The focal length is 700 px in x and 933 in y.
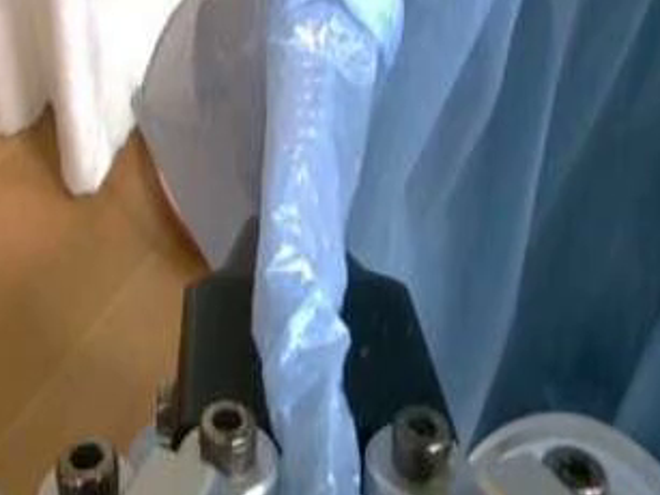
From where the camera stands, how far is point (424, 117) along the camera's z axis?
0.649 ft

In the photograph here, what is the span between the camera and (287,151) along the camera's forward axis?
0.100 meters

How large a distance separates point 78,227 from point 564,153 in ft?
1.290

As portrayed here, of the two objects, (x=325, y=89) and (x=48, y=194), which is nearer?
(x=325, y=89)

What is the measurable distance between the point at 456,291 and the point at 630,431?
0.073m

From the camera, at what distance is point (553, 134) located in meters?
0.228

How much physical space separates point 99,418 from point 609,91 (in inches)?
13.96

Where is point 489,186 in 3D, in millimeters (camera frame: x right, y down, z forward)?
(50, -15, 235)

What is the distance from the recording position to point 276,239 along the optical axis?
98mm

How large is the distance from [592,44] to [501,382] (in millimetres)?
101

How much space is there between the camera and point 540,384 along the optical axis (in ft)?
0.900

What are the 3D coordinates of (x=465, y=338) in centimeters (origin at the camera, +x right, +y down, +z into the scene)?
(4.7, 2.4, 25.8)

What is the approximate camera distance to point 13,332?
0.474m

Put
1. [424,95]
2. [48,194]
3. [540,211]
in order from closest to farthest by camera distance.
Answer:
[424,95] < [540,211] < [48,194]

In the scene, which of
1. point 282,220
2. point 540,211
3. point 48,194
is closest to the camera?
point 282,220

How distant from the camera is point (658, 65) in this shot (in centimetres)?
21.8

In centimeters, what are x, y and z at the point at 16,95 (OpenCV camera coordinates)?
(-25.4, -9.2, 53.4)

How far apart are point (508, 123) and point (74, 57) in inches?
12.88

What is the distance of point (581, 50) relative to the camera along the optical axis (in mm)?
214

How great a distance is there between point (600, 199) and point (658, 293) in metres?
0.032

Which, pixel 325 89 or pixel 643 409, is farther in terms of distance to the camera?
pixel 643 409

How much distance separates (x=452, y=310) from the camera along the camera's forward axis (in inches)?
9.95

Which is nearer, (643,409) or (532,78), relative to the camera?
(532,78)
